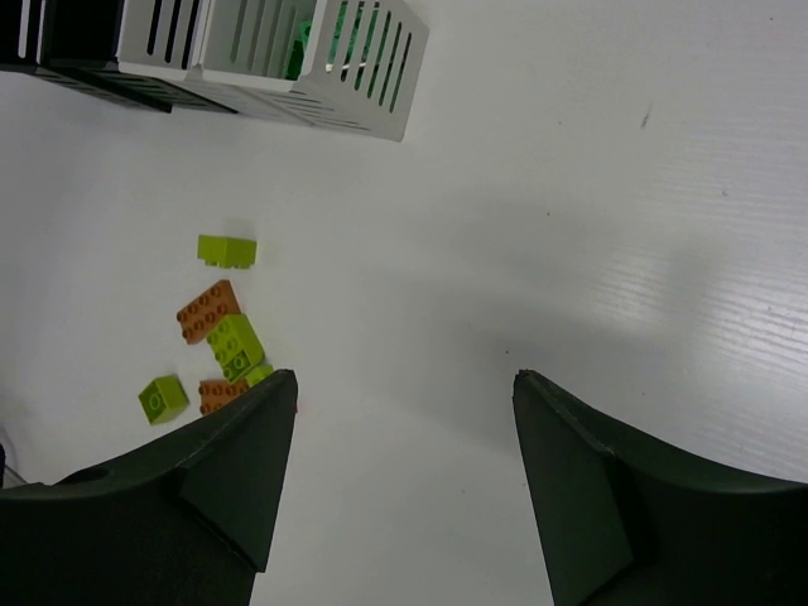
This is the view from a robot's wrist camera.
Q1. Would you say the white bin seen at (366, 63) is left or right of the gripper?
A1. Left

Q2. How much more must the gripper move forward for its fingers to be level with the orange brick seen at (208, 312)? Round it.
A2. 19 cm

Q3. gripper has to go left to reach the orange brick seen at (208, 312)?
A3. Yes

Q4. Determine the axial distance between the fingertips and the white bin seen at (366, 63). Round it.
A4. 21 cm

